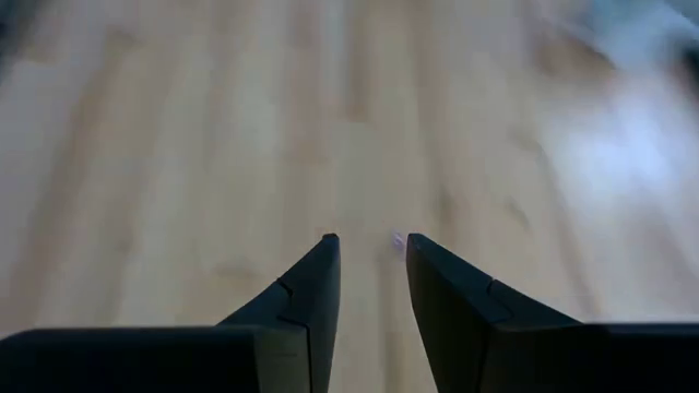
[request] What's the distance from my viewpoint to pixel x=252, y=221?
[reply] 10.8 inches.
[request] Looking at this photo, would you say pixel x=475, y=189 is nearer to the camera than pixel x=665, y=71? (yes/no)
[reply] Yes.
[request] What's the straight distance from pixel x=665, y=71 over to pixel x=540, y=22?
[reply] 6.6 inches.
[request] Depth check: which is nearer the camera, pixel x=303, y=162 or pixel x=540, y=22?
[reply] Pixel x=303, y=162.
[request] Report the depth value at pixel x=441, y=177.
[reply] 12.5 inches.
